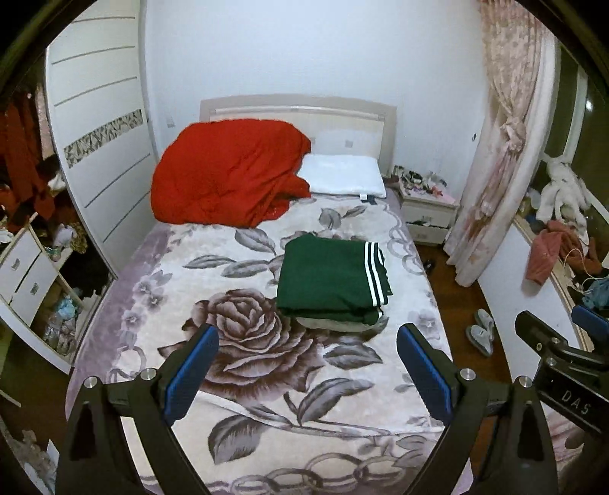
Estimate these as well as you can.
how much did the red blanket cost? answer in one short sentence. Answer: i can't tell the blanket's price from a photo.
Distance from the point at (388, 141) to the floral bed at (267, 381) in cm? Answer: 160.5
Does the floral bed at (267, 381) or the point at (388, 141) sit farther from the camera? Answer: point at (388, 141)
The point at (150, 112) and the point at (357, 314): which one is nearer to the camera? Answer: point at (357, 314)
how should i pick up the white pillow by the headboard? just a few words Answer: grip an edge and lift gently
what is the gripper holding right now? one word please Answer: nothing
